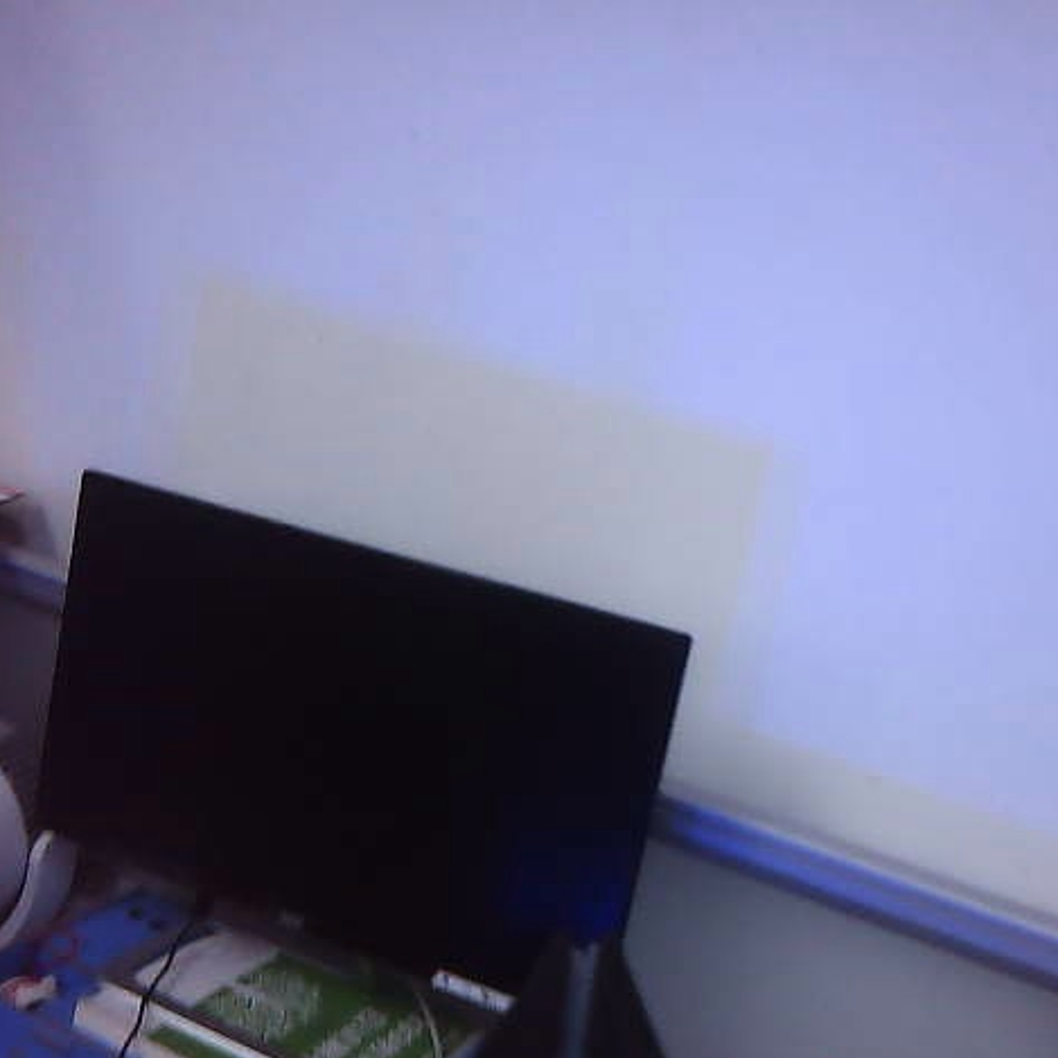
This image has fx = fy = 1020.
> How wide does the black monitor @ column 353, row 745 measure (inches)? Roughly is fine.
Around 12 in, I'd say.
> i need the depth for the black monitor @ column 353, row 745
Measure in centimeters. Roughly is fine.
Maybe 81 cm.
